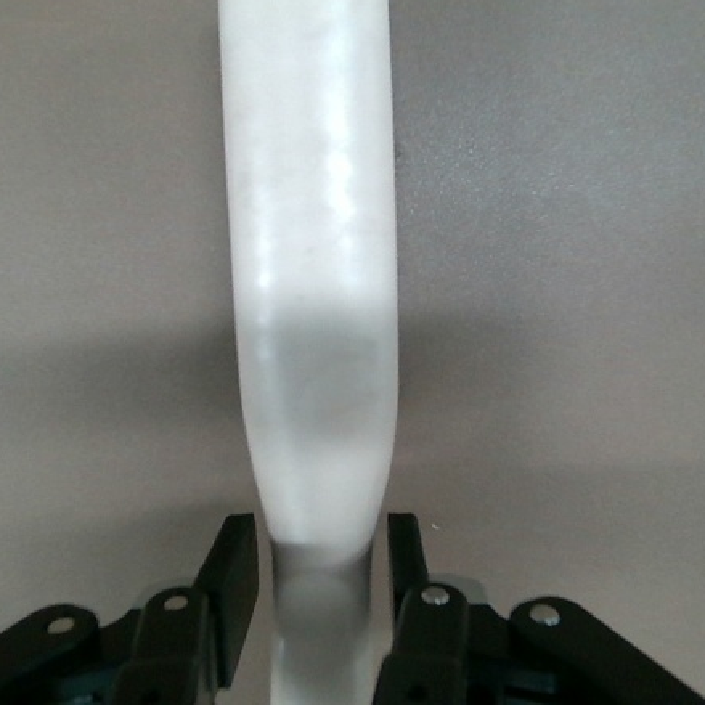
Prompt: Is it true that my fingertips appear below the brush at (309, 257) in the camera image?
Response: Yes.

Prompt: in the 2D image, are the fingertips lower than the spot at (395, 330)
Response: Yes.

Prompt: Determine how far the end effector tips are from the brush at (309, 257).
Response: 8.1 cm.

